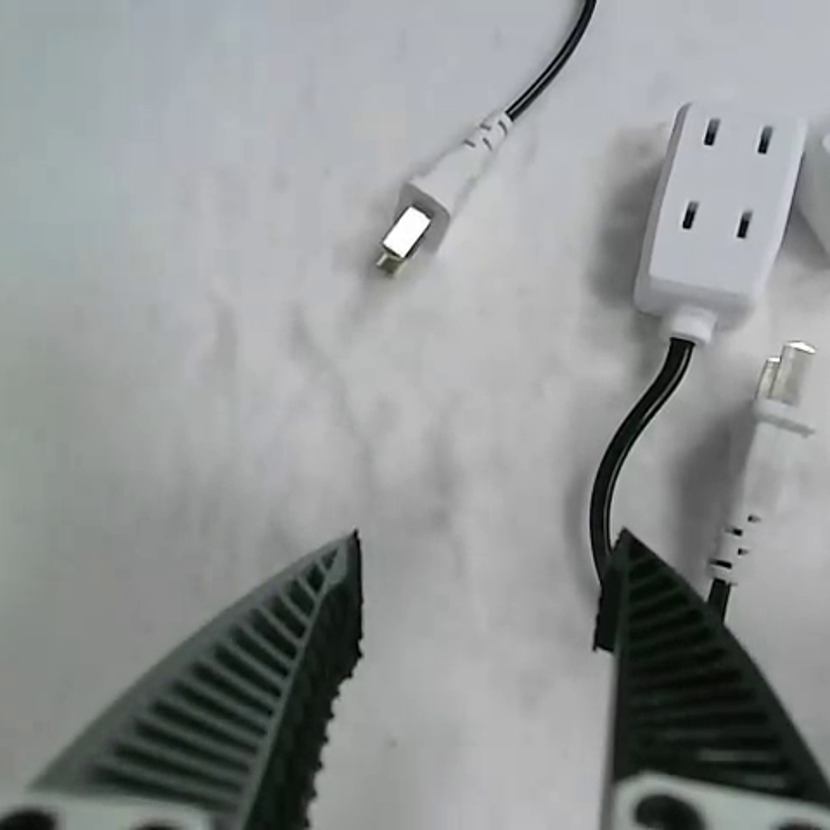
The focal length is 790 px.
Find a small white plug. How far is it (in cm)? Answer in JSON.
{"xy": [434, 194], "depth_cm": 16.5}
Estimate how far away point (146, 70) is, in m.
0.203
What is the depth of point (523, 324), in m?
0.173
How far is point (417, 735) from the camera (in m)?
0.156
